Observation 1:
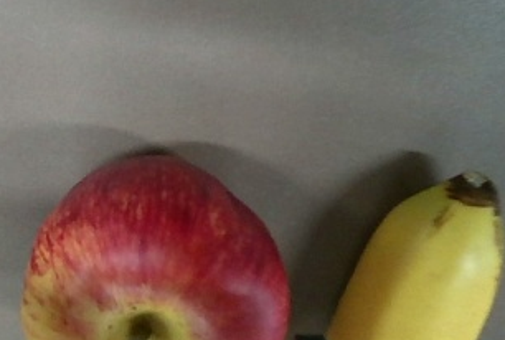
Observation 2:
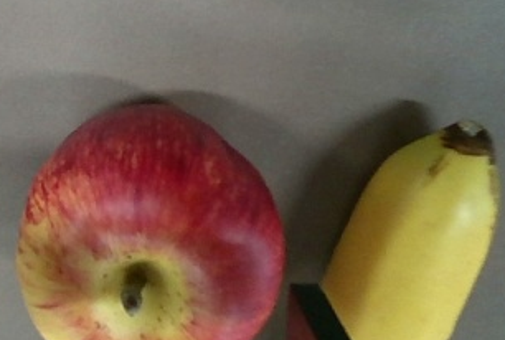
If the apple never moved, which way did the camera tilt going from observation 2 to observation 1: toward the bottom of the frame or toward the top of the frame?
Toward the top of the frame
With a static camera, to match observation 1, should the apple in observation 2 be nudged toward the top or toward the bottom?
Toward the bottom
